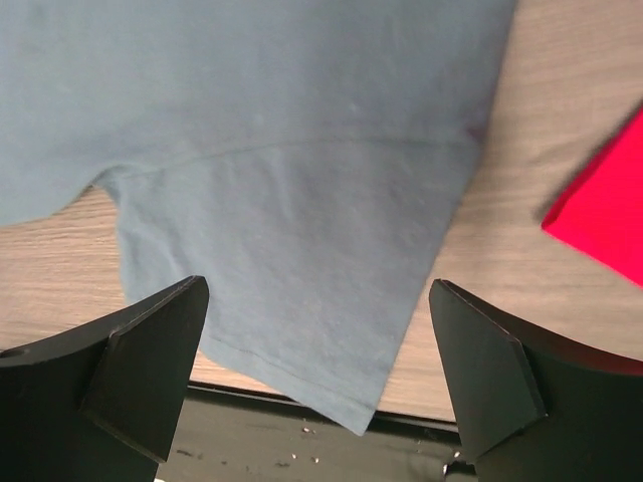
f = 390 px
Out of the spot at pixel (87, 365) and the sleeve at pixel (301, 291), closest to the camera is the spot at pixel (87, 365).
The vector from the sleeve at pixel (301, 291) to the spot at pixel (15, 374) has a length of 7 inches.
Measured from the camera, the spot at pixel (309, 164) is 8 inches away.
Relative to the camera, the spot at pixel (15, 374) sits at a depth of 2 inches.
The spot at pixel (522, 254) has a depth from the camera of 7 inches.
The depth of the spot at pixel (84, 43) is 9 inches.
